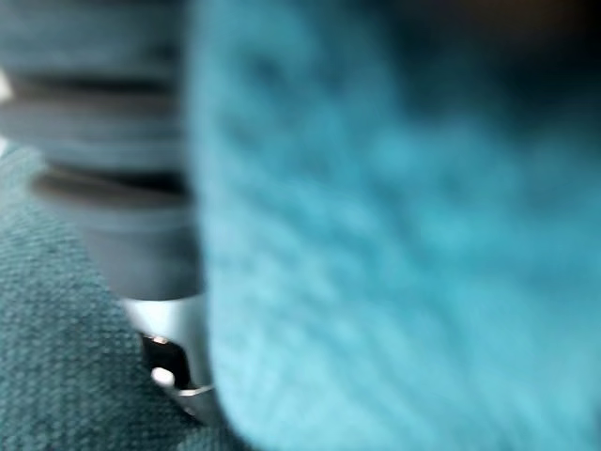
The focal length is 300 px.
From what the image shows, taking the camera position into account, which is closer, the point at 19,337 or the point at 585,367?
the point at 585,367

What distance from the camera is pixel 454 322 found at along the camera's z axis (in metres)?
0.07

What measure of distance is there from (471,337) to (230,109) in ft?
0.23

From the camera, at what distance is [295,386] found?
0.262 feet

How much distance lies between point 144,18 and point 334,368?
0.237ft

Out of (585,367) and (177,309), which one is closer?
(585,367)

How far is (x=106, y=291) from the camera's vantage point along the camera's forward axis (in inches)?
3.31

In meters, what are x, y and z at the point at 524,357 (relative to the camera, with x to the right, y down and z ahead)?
(0.051, 0.025, 0.064)

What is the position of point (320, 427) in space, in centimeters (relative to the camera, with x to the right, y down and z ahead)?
(0.9, 4.9, 7.7)

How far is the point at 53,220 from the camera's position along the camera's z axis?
0.283ft

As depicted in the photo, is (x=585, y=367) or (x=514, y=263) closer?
(x=585, y=367)

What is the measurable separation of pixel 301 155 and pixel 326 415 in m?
0.07

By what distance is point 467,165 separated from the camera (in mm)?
51

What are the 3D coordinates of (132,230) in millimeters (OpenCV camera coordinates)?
(-30, -2, 57)

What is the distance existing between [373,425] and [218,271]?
0.147 feet

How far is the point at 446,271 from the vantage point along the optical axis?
0.06 meters

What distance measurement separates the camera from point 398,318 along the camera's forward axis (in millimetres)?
59

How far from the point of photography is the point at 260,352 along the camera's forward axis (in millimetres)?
61

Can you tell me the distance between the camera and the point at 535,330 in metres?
0.06

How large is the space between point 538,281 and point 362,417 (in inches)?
1.81
